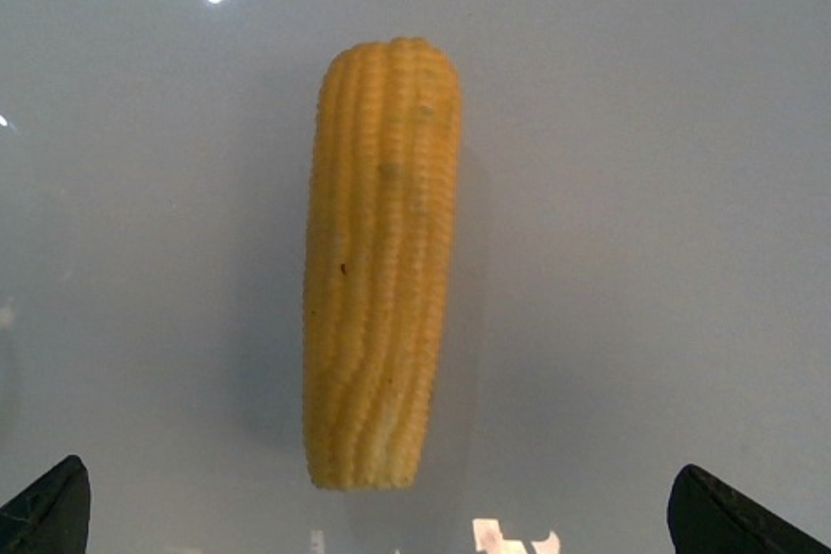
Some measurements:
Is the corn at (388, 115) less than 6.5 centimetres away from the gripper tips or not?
no
